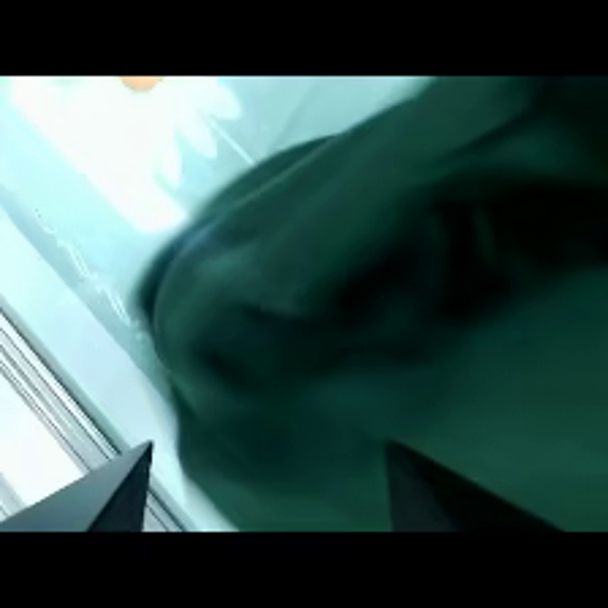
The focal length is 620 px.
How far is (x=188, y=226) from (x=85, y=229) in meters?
0.075

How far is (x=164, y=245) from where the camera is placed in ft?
1.035

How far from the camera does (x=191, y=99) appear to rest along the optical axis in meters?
0.279

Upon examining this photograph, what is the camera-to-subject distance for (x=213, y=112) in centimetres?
27.5

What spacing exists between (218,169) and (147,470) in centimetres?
15.2

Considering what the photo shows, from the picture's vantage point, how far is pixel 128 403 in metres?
0.371

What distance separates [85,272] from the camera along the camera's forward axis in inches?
14.03

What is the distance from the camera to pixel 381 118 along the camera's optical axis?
9.18 inches

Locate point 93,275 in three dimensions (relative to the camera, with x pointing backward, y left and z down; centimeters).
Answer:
(-35.3, 9.7, -3.5)

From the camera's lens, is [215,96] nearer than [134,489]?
No

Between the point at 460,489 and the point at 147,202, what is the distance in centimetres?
21.9

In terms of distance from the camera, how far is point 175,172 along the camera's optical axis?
0.974ft

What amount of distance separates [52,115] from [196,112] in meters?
0.098

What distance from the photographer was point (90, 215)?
338mm

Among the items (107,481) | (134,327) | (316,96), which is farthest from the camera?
(134,327)

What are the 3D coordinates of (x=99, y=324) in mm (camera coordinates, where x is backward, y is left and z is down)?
(-364, 97, -8)

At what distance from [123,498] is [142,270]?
187 mm

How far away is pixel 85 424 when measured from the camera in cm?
40.4

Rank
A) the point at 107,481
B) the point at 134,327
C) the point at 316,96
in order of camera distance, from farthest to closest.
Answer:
the point at 134,327 > the point at 316,96 > the point at 107,481

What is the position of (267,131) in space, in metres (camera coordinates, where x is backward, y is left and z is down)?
(-0.262, -0.001, -0.087)

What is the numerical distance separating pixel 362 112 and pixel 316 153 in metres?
0.024

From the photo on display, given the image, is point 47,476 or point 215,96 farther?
point 47,476
